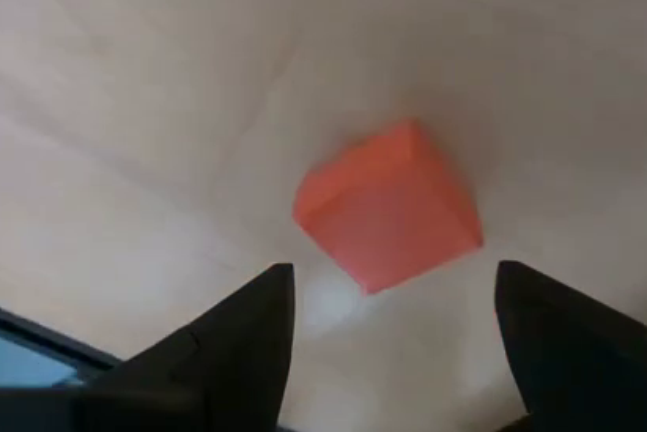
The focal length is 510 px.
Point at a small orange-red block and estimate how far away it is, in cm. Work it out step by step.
Location: (388, 205)
Edges: (320, 247), (459, 172)
Span in pixels = sqrt((459 - 320)^2 + (247 - 172)^2) = 158 px
True span ≈ 3.5 cm
Depth = focal length * true span / span in pixels = 510 * 3.5 / 158 = 11.3 cm
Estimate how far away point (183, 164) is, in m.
0.121
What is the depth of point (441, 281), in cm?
13.4
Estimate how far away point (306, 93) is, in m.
0.105
